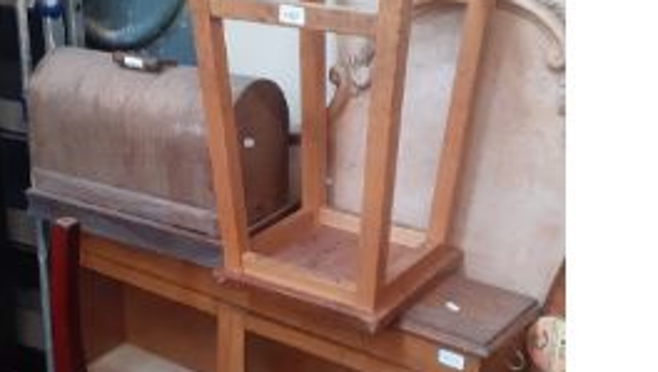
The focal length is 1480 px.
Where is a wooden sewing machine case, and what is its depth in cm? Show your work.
Location: (148, 151)
Edge pixels: (31, 126), (287, 178)
Size in the image = √((287 − 31)² + (178 − 126)²) = 261 px
Real size ≈ 40.8 cm
Depth = focal length × real size / size in the image = 1480 × 40.8 / 261 = 231.4 cm
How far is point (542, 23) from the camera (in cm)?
208.5
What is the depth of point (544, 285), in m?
2.204
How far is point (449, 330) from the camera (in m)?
2.116
